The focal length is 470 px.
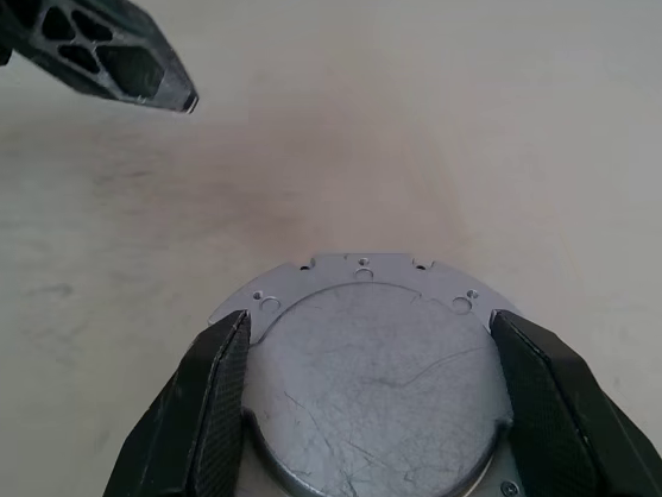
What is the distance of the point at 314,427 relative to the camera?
8.5 cm

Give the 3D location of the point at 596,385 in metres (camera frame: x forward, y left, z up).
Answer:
(0.076, -0.043, -0.022)

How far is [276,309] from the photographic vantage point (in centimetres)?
10.8

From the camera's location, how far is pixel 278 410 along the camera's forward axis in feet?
0.290

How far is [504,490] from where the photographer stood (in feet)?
0.267

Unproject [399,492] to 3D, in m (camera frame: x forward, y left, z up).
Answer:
(0.077, -0.011, -0.040)

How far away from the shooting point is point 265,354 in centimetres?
9.8

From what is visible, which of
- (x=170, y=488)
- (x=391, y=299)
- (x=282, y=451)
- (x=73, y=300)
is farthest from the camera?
(x=73, y=300)

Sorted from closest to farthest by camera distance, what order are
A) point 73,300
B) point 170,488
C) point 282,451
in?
point 170,488 → point 282,451 → point 73,300

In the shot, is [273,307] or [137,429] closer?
[137,429]

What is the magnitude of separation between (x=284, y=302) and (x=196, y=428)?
0.149 ft

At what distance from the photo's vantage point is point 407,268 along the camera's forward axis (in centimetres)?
11.8

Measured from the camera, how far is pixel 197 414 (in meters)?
0.069

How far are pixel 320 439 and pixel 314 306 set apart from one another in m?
0.032

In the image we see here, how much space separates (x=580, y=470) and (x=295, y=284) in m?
0.069

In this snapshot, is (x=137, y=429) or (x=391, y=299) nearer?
(x=137, y=429)

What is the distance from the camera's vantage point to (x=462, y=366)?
0.095m

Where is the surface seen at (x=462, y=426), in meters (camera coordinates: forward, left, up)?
(0.086, -0.024, -0.033)

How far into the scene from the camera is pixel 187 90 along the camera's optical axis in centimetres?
11.6

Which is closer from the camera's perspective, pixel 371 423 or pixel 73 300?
pixel 371 423

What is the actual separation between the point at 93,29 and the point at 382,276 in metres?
0.087
